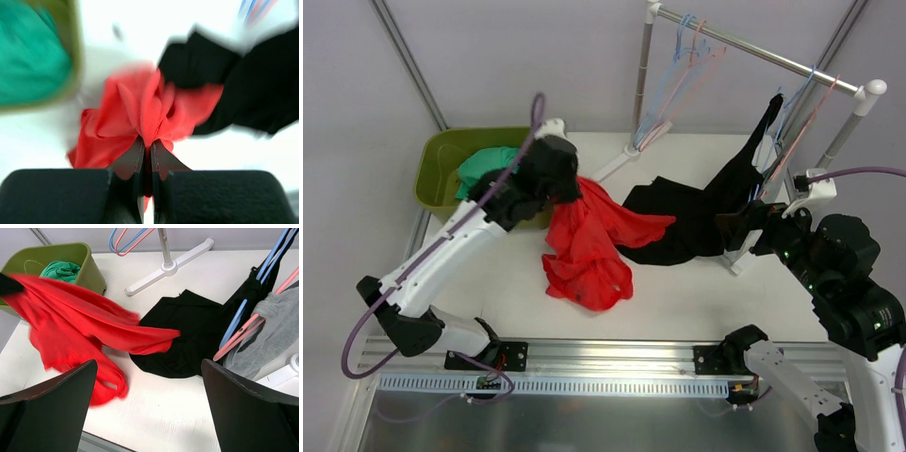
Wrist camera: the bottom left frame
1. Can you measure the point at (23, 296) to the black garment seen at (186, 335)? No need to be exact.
42 cm.
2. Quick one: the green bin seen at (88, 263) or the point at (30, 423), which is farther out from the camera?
The green bin seen at (88, 263).
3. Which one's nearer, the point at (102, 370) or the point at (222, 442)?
The point at (222, 442).
